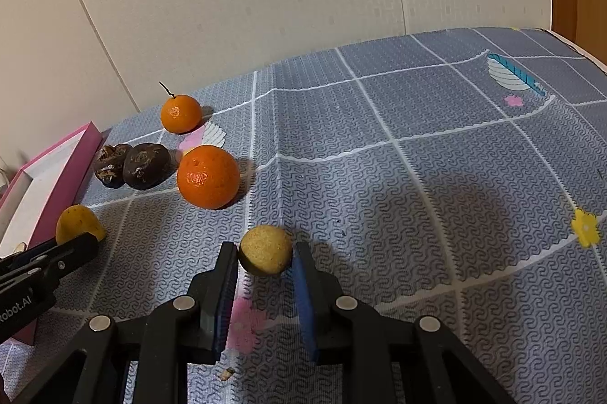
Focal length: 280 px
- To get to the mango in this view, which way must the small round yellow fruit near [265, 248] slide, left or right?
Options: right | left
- left
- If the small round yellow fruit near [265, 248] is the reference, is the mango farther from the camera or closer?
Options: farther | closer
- farther
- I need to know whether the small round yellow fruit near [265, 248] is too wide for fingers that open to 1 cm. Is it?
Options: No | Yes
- Yes
